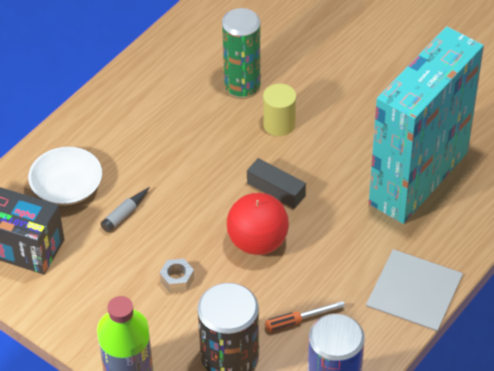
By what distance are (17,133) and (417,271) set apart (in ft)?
4.990

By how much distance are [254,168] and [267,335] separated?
10.02 inches

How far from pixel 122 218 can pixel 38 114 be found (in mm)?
1349

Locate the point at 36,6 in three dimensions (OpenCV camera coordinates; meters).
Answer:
(-0.486, -0.413, 3.622)

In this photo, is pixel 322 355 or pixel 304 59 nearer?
pixel 322 355

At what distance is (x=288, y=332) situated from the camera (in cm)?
199.8

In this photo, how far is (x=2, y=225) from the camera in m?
2.017

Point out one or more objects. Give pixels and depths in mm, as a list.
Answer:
- nut [177,268]: 2053 mm
- cylinder [279,110]: 2167 mm

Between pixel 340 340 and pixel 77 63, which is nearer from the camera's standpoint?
pixel 340 340

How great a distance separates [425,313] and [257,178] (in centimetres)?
30.1

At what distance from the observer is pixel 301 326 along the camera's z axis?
6.573 feet

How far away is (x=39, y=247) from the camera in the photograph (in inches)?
79.33

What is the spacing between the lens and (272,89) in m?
2.185

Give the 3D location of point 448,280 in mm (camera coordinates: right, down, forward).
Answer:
(262, 124, 2042)

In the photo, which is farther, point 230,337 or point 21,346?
point 21,346

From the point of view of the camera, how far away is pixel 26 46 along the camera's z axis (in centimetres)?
353.9

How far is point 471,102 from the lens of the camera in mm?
2091

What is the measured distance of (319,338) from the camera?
1.845 metres
